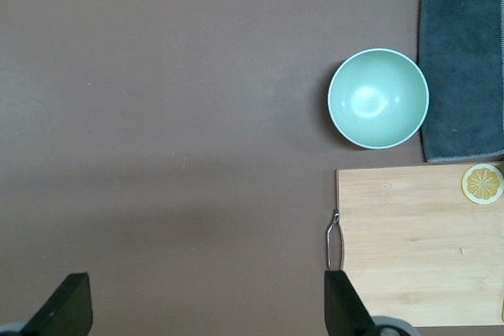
Check whether the mint-green bowl measures more than 6.5 centimetres from side to side. -> yes
depth from camera for the mint-green bowl -> ~56.0 centimetres
